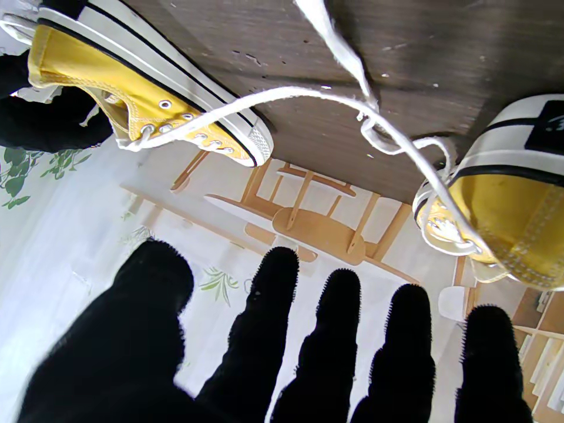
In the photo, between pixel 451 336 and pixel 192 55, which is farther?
pixel 451 336

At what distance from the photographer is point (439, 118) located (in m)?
0.17

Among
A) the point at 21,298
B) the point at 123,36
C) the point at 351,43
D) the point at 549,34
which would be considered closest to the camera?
the point at 549,34

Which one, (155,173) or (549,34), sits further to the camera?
(155,173)

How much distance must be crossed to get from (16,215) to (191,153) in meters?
0.52

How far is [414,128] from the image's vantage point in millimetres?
199

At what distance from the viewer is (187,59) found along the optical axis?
25.4 cm

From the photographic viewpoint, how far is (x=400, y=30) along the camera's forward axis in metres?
0.12

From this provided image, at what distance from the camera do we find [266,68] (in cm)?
21.6

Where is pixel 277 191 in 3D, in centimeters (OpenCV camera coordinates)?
(-0.6, -3.2, 53.5)

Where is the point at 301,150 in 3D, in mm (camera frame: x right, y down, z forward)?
(25, -77, 412)

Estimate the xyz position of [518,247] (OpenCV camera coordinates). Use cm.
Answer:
(8.5, 1.3, 10.9)

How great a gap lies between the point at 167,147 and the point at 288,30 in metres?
0.56

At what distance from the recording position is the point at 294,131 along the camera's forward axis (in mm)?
340

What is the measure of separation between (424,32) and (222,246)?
49.0 centimetres

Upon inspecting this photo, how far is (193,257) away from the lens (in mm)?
587

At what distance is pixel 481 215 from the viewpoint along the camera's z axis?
12.0 centimetres

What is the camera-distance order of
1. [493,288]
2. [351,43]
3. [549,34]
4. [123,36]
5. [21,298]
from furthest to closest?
[21,298], [493,288], [123,36], [351,43], [549,34]

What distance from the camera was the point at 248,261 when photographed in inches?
21.15

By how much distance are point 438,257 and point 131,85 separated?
15.14 inches

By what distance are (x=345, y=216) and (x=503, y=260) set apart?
0.36 m

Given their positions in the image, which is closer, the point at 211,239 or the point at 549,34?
the point at 549,34

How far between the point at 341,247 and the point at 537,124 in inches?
14.36
